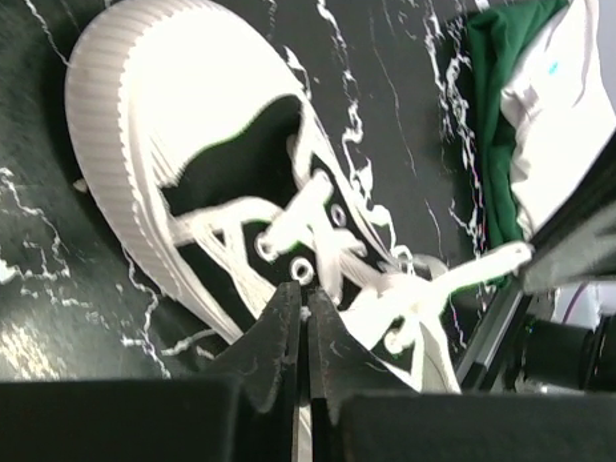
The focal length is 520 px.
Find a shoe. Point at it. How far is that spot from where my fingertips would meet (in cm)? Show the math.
Where the fingertips would meet: pixel (308, 300), depth ≈ 14.9 cm
Shoe: pixel (216, 180), depth ≈ 17.3 cm
Forward = object depth − fingertip depth = 17.3 − 14.9 = 2.4 cm
Right of the fingertips ≈ -3.1 cm
Down from the fingertips ≈ -3.7 cm
Total distance = √(forward² + right² + down²) = √(2.4² + (-3.1)² + (-3.7)²) = 5.4 cm
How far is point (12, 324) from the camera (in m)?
0.164
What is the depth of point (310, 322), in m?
0.111
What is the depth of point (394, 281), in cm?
18.8
